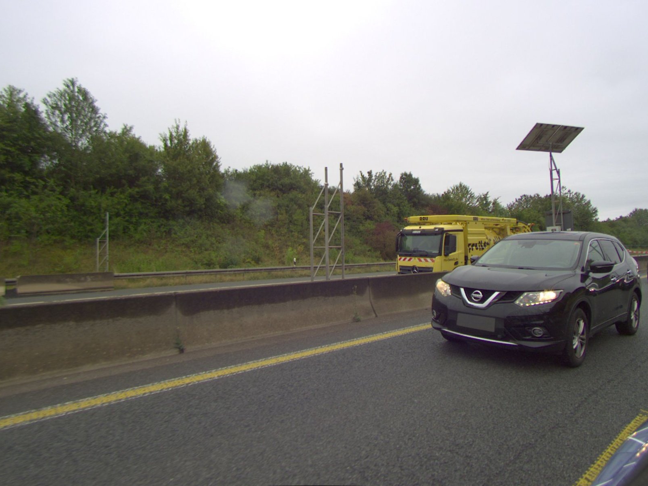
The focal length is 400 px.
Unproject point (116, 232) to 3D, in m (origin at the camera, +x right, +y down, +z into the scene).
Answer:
(-14.63, -0.69, 28.18)

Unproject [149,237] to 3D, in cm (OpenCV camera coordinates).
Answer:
(-1290, -38, 2949)

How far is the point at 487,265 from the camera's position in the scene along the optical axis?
18.9 ft

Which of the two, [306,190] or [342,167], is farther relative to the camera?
[306,190]

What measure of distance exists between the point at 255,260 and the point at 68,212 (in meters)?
13.3

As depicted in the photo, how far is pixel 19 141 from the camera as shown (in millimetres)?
24360

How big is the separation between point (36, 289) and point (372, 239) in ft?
101

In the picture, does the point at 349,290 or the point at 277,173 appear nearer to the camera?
the point at 349,290

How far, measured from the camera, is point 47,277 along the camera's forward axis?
18795 millimetres

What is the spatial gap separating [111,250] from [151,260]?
3207 mm

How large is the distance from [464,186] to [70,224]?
53.1m

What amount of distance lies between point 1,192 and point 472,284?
85.3ft

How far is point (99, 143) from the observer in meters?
27.8

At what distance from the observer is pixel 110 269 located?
23.4m

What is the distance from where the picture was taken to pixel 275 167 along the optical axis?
44.6m

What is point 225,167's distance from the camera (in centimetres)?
4132

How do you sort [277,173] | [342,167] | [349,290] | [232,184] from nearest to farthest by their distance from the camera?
[349,290] < [342,167] < [232,184] < [277,173]

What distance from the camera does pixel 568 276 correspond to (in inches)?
196

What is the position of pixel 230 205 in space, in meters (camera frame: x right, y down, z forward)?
(-8.83, -3.41, 37.89)

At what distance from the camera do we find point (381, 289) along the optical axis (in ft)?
27.6

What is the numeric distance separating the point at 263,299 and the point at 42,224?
2309 cm

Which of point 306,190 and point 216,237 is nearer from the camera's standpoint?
point 216,237

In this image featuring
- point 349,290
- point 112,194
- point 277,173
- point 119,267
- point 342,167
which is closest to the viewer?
point 349,290
